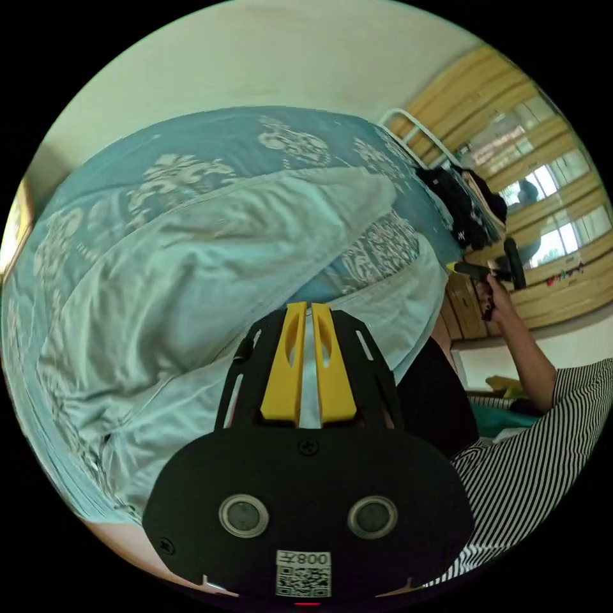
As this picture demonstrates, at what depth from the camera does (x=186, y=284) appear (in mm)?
236

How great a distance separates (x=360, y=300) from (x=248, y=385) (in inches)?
12.47

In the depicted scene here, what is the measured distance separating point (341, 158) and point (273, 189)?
0.351 metres

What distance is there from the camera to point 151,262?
219mm

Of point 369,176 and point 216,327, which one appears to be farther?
point 369,176

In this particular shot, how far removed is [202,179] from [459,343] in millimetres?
2039

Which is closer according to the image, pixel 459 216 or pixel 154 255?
pixel 154 255

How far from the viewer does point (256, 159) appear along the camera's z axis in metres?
0.346

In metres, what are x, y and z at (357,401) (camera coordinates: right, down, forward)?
(0.019, 0.036, 0.065)

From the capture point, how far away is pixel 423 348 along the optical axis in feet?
1.252

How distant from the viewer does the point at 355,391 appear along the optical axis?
0.069 meters

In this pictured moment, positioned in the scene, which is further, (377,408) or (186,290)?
(186,290)

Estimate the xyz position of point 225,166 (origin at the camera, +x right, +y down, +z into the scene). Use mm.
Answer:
(-197, -342, 310)

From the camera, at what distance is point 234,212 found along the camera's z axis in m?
0.285

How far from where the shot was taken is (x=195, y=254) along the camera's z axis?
0.818 feet

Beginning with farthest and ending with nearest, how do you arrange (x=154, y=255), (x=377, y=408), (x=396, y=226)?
1. (x=396, y=226)
2. (x=154, y=255)
3. (x=377, y=408)

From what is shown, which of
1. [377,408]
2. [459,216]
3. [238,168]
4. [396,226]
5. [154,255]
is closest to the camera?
[377,408]

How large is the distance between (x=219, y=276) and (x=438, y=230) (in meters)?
0.869

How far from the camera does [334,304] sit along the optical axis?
32.9cm

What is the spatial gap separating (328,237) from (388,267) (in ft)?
0.580

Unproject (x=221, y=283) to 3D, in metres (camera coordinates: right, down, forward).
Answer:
(-0.137, -0.046, 0.258)

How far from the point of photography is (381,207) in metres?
0.474

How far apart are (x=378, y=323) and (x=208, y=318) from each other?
0.315 m
